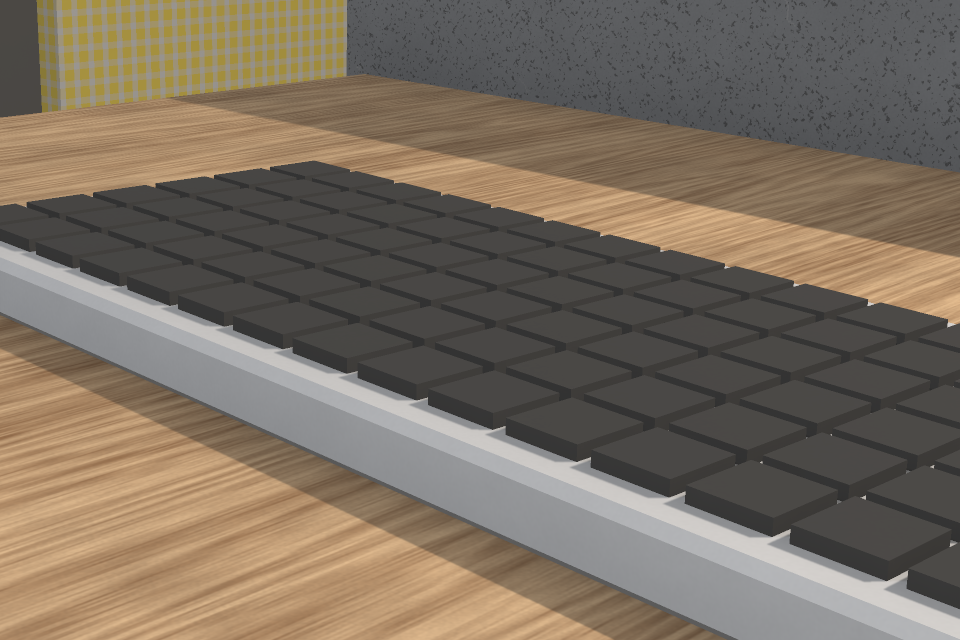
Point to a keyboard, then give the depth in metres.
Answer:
(539, 385), 0.292 metres

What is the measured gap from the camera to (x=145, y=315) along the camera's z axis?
33.2 cm

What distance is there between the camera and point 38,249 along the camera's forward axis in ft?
1.23

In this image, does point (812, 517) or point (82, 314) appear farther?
point (82, 314)

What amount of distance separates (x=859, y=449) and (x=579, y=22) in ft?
1.43

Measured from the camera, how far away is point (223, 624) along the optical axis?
0.23m

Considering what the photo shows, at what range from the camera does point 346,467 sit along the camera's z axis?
291 mm

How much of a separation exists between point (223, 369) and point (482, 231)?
0.342 ft

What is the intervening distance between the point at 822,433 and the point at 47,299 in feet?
0.57

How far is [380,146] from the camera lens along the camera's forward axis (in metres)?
0.59

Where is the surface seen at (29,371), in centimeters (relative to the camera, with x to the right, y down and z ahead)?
(-9.3, 1.1, 34.0)

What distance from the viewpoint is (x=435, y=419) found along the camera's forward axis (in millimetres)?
278

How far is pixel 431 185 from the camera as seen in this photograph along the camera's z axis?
0.53 metres

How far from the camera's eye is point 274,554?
258 mm

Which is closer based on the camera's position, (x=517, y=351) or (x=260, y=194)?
(x=517, y=351)

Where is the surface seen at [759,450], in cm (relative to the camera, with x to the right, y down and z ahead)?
(4.5, 2.1, 26.2)

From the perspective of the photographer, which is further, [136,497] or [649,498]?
[136,497]

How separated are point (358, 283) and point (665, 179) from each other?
22.2 centimetres
